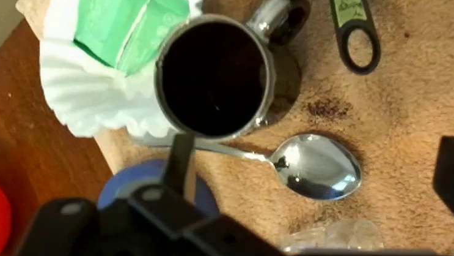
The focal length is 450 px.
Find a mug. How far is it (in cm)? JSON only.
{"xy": [227, 65], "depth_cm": 29.5}
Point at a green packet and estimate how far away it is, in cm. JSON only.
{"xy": [134, 9], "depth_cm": 33.8}
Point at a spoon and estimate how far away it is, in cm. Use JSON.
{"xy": [316, 165], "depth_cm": 30.0}
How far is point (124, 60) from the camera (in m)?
0.352
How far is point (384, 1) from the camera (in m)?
0.294
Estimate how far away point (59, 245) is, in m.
0.094
